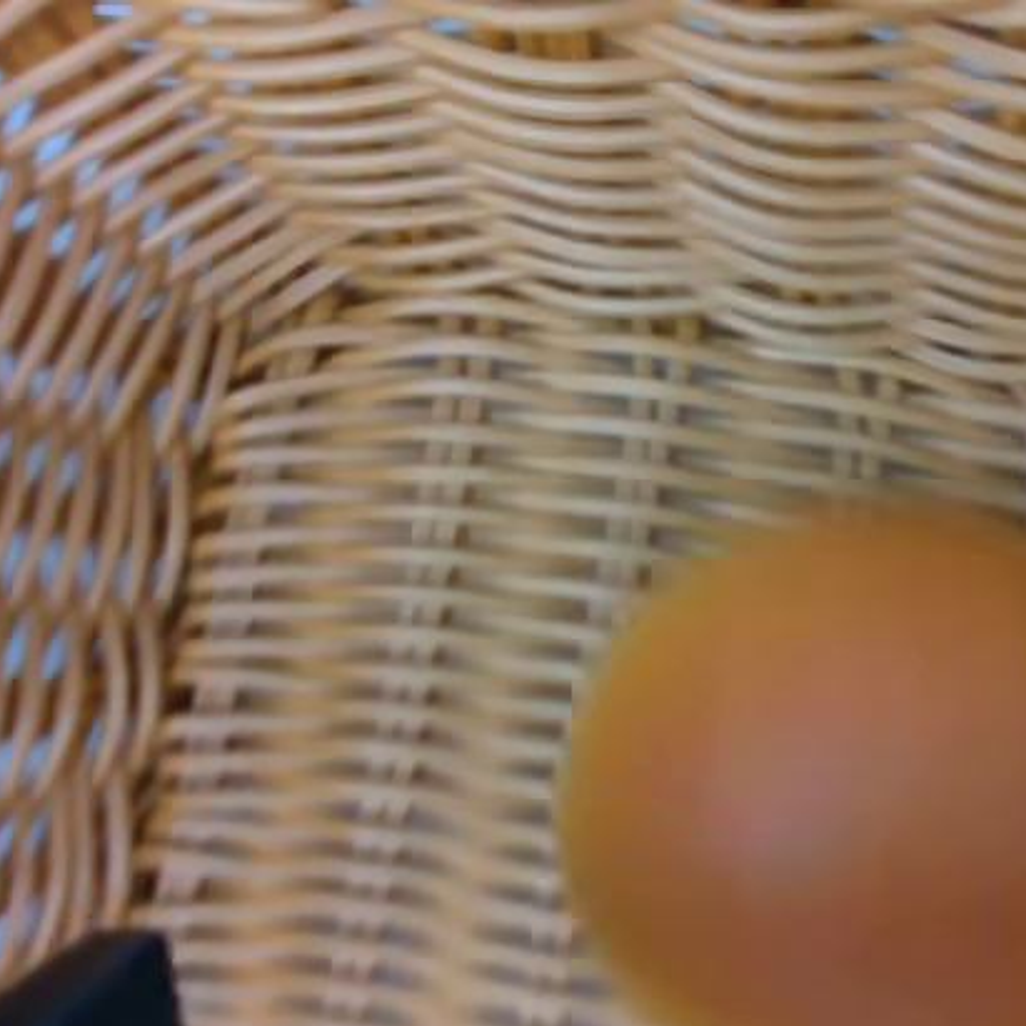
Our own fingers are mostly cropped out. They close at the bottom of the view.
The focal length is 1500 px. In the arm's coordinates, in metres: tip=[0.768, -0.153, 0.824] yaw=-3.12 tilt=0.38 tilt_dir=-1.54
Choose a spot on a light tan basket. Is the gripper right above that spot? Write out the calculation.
Light tan basket: at (368, 330)
Going straight down, the gripper lands at: (776, 912)
Error right in the picture ≈ -0.051 m
Error up in the picture ≈ 0.065 m
Picture right, in the arm's axes = (cos(yaw), sin(yaw)) = (cos(-3.12), sin(-3.12)) = (-1.000, -0.022)
Picture up, in the arm's axes = (-sin(yaw), cos(yaw)) = (0.022, -1.000)
Move = error right * picture right + error up * picture up = -0.051 * (-1.000, -0.022) + 0.065 * (0.022, -1.000) = (0.052, -0.064) m
New position = tip + move = (0.768, -0.153) + (0.052, -0.064) = (0.820, -0.217) m
Length of the move = sqrt(0.052^2 + (-0.064)^2) = 0.082 m
Lined up (within 0.02 m)? 0.082 >= 0.02, so no
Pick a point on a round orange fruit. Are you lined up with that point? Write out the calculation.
Round orange fruit: at (889, 830)
Going straight down, the gripper lands at: (776, 912)
Error right in the picture ≈ 0.011 m
Error up in the picture ≈ 0.009 m
Picture right, in the arm's axes = (cos(yaw), sin(yaw)) = (cos(-3.12), sin(-3.12)) = (-1.000, -0.022)
Picture up, in the arm's axes = (-sin(yaw), cos(yaw)) = (0.022, -1.000)
Move = error right * picture right + error up * picture up = 0.011 * (-1.000, -0.022) + 0.009 * (0.022, -1.000) = (-0.011, -0.009) m
New position = tip + move = (0.768, -0.153) + (-0.011, -0.009) = (0.757, -0.162) m
Length of the move = sqrt((-0.011)^2 + (-0.009)^2) = 0.014 m
Lined up (within 0.02 m)? 0.014 < 0.02, so yes
